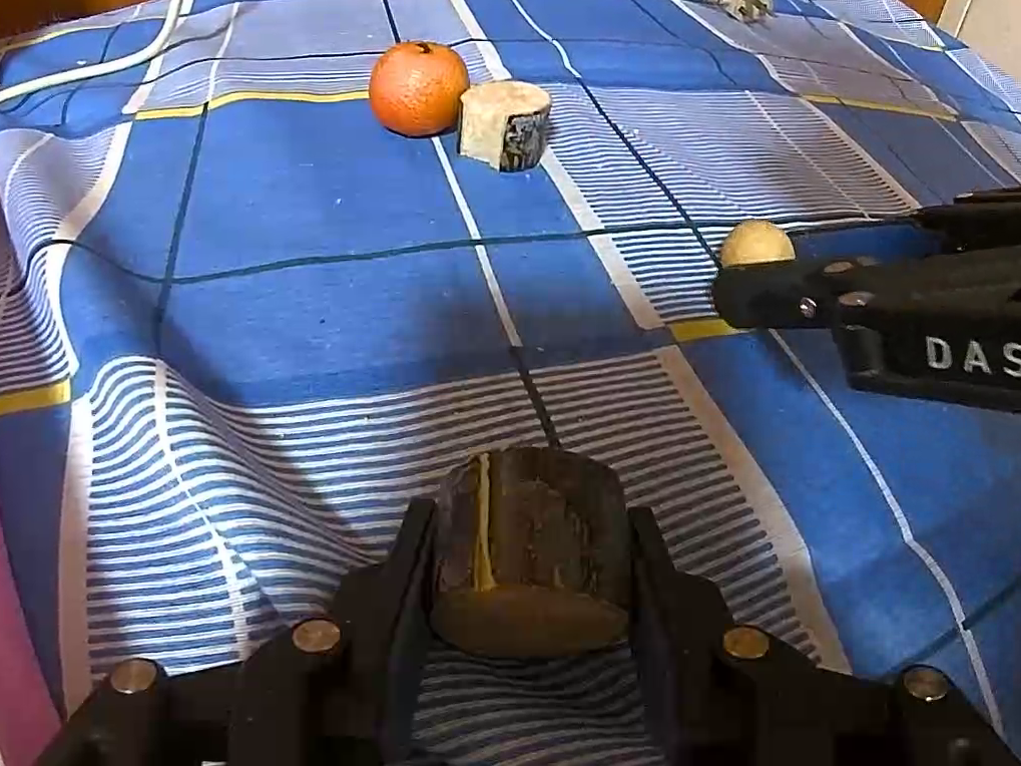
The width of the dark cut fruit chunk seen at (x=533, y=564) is 31 mm.
